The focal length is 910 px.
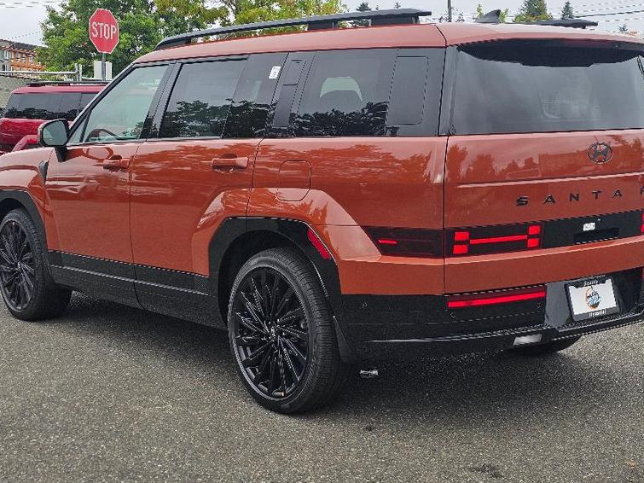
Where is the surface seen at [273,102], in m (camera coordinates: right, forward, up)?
(-0.24, 4.54, 0.69)

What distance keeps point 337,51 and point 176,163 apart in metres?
1.13

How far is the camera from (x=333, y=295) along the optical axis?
4.08 meters

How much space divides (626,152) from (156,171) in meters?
2.48

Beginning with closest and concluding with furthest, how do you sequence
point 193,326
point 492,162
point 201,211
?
point 492,162 < point 201,211 < point 193,326

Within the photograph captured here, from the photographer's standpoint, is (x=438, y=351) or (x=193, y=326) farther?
(x=193, y=326)

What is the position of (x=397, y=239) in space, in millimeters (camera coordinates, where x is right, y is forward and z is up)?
(324, 3890, 9)

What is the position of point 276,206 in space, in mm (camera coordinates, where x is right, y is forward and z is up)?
(-211, 4272, 166)

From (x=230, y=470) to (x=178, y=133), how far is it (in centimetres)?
209

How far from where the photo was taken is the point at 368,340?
4.04 metres

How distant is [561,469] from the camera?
3.63 meters

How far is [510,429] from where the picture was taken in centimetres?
412

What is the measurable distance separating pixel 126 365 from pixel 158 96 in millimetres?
1571

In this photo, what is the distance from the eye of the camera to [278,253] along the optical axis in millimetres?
4386

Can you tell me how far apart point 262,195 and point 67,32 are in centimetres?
5768

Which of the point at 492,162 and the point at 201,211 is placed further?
the point at 201,211

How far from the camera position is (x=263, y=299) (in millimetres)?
4505

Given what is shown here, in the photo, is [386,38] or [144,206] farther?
[144,206]

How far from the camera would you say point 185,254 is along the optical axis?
492cm

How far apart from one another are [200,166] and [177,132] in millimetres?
411

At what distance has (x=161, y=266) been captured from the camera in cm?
512

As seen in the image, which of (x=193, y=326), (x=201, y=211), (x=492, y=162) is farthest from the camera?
(x=193, y=326)

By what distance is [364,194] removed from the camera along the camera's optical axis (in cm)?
395
